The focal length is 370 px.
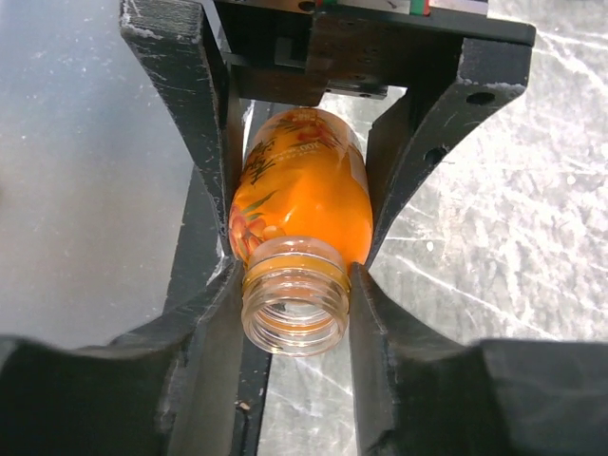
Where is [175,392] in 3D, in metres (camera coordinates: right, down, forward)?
(-0.022, 0.027, 0.060)

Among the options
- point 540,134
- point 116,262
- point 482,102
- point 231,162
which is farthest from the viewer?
point 116,262

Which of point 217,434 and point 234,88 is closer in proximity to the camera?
point 217,434

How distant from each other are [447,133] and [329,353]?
0.862ft

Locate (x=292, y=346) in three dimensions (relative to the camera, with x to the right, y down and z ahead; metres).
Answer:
(-0.007, 0.045, 0.140)

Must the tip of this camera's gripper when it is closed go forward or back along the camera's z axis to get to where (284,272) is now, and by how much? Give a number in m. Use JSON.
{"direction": "back", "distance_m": 0.022}

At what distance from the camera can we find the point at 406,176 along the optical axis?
5.69 inches

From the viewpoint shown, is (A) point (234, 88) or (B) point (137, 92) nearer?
(A) point (234, 88)

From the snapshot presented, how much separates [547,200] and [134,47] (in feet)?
1.179

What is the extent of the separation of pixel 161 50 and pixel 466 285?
0.314 m

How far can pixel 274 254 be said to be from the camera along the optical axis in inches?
5.22

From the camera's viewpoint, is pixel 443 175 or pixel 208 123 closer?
pixel 208 123

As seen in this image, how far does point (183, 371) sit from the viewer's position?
6.4 cm

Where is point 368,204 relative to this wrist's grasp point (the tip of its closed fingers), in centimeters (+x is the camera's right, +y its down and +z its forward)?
(2.9, -2.7, 0.8)

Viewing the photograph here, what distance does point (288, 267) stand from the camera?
12.8cm

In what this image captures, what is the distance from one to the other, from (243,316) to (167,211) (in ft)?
1.041

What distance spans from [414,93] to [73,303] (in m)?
0.412

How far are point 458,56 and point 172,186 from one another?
0.361m

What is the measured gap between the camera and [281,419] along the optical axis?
33.3cm

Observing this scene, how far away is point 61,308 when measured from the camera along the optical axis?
1.290 ft

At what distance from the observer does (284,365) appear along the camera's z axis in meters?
0.344

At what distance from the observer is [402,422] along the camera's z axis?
55 millimetres

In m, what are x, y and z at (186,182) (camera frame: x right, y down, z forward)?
(-0.134, -0.047, 0.403)

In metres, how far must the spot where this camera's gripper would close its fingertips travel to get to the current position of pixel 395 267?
0.217

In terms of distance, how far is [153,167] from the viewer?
0.416m

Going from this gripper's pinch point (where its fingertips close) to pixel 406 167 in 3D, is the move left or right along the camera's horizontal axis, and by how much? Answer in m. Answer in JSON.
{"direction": "right", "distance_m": 0.041}

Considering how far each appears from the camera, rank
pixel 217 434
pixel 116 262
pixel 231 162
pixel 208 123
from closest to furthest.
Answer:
pixel 217 434 → pixel 208 123 → pixel 231 162 → pixel 116 262
